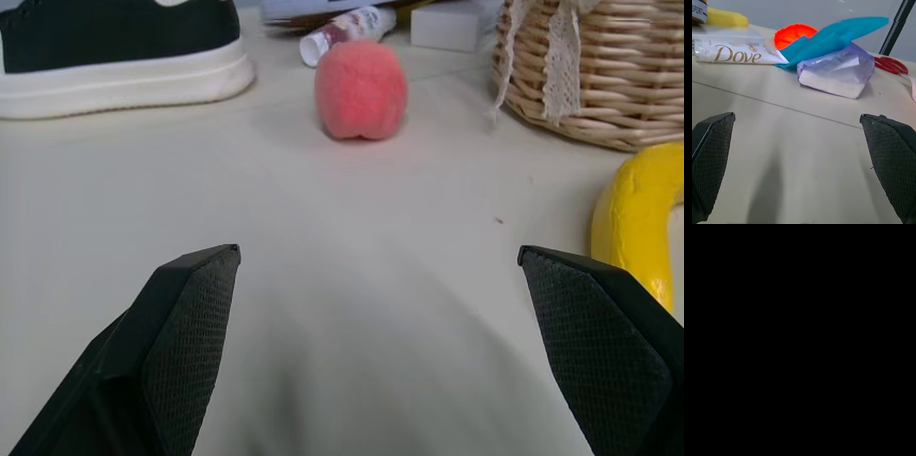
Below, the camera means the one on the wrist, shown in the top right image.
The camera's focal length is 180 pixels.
Can u tell how long the plastic bag at pixel (837,72) is
Answer in cm. Round it. Number only.
Answer:
9
Estimate the plastic bag at pixel (837,72)'s real width, not how big it looks in the image. Answer in cm. Round it. Number only.
Answer:
6
Which of the Dove tube at pixel (738,54) and the plastic bag at pixel (837,72) is the camera farther from?
Answer:
Dove tube
